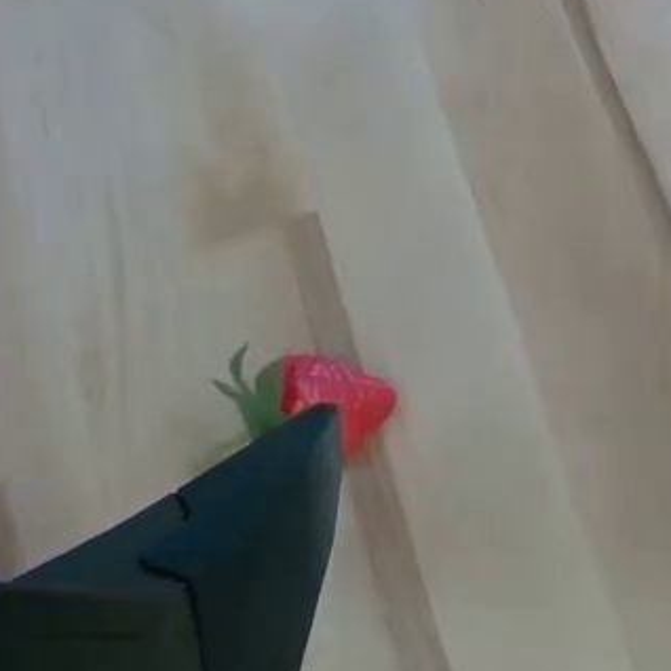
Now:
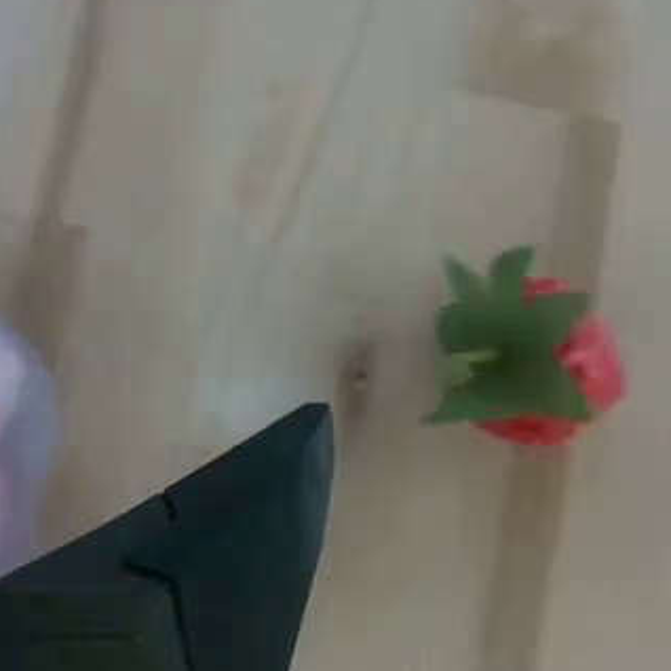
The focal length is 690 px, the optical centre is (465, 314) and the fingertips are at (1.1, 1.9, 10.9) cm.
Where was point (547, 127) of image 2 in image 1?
[269, 244]
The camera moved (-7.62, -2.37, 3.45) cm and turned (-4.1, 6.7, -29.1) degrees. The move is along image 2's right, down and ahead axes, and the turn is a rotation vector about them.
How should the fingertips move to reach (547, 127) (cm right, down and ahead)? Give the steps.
In image 1: (269, 244)
Lens distortion: small
With the camera's turn undone = (269, 244) rotated by (4.1, -6.7, 29.1) degrees = (254, 80)
Shift in x = 254 − 547 = -293 px
Pixels from centre = 254 − 465 = -211 px
Depth = (focal length × move right − pixels from centre × move ahead) ÷ shift = (690 × (-7.62) − (-211) × 3.45) ÷ (-293) = (-5257.8 − (-727.95)) ÷ (-293) = -4529.85 ÷ (-293) = 15.5 cm
Right of the camera = (x − centre x) × depth ÷ focal length = (547 − 465) × 15.5 ÷ 690 = 1.8 cm
Down from the camera = (y − centre y) × depth ÷ focal length = (127 − 314) × 15.5 ÷ 690 = -4.2 cm
Offset = (right, down, depth) − fingertips = (1.8, -4.2, 15.5) − (1.1, 1.9, 10.9) = (0.7, -6.1, 4.6) cm
Between the fingers? no
